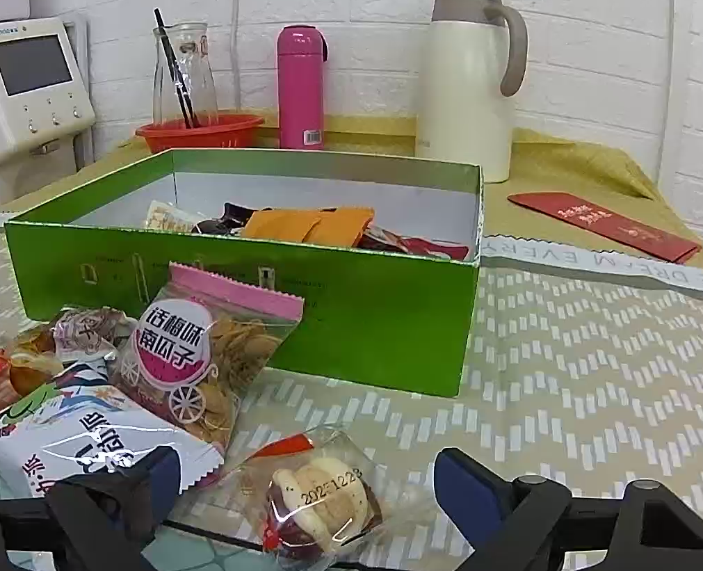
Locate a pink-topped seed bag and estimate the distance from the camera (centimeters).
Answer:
[204,361], 19.5 centimeters

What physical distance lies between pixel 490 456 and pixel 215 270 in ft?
0.499

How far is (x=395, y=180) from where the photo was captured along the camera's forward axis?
41.4 centimetres

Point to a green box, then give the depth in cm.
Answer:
[377, 319], 23.1 cm

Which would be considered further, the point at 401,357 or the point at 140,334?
the point at 401,357

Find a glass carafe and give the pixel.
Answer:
[196,82]

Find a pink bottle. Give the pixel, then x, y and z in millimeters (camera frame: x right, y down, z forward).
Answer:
(301, 86), at (-65, -276, 679)

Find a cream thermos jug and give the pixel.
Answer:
[471, 83]

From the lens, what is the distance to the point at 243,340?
8.18 inches

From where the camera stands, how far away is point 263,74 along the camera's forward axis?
2.512 feet

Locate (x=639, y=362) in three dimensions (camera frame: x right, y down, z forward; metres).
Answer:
(0.173, 0.042, 0.273)

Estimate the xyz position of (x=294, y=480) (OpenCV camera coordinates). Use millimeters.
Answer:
(-17, 61, 153)

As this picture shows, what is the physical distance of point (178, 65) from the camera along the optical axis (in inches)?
25.53

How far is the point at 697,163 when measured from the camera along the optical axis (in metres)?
0.670

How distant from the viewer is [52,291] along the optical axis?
0.281 metres

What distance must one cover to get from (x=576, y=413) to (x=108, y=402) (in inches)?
8.32

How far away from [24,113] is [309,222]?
0.656 meters

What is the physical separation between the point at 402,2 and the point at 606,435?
0.674m

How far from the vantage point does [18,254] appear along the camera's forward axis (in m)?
0.277

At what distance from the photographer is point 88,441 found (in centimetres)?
16.7

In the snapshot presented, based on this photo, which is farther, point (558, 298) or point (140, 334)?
point (558, 298)

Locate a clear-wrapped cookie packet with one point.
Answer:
[322, 507]
